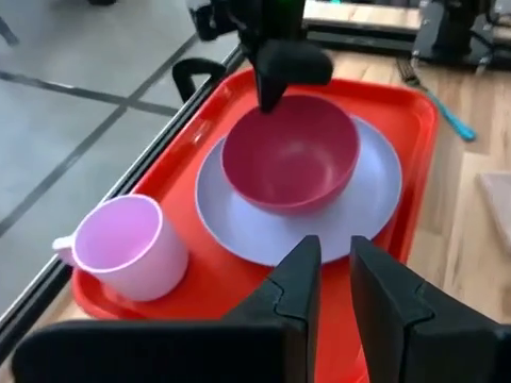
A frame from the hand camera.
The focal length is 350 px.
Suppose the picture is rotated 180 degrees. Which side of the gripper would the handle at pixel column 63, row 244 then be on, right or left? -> Right
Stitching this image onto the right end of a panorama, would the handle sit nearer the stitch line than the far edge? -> Yes
